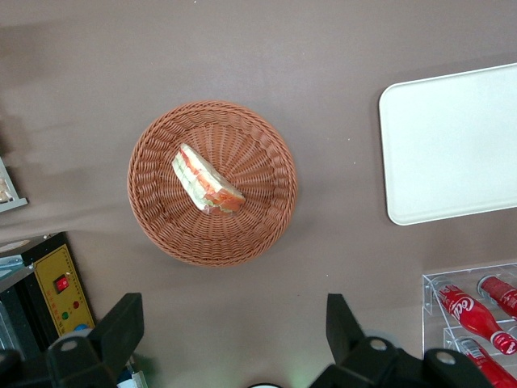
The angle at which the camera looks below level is 78°.
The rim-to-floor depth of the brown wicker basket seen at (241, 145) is 45 mm.
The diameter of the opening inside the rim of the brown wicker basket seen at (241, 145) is 274 mm.
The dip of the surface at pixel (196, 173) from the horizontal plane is 51°.
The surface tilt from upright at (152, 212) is 32°.
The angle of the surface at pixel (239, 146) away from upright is 88°.
